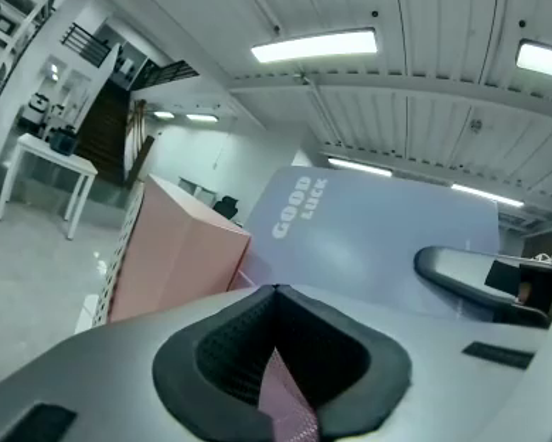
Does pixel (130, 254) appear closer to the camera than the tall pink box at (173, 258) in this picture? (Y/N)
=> N.
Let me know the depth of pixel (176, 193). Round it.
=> 23 cm.
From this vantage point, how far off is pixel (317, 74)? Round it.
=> 217 cm.
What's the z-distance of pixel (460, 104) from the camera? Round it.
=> 163 cm.
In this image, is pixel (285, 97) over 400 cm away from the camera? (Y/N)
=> N.
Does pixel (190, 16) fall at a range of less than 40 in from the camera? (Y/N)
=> N.
